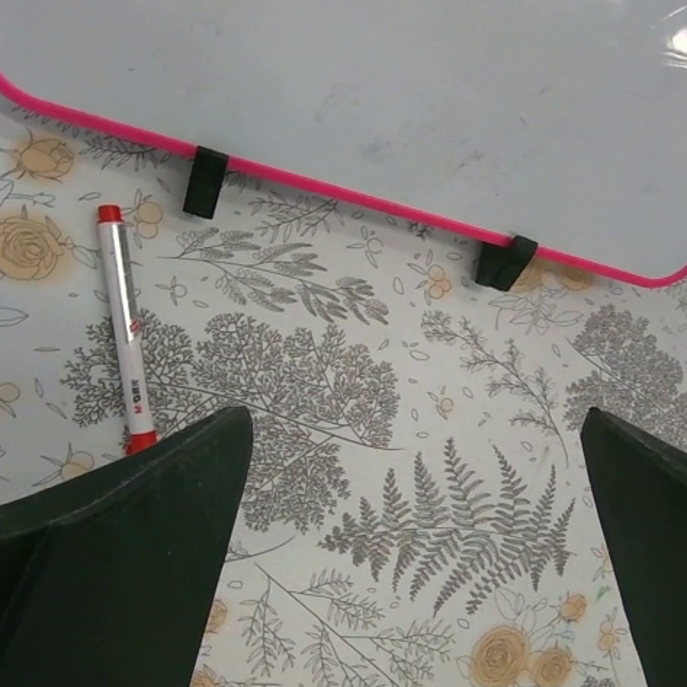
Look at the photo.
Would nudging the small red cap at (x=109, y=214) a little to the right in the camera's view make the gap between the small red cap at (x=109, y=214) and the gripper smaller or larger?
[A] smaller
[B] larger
A
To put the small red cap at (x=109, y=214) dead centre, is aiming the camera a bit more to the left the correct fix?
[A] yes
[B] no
A
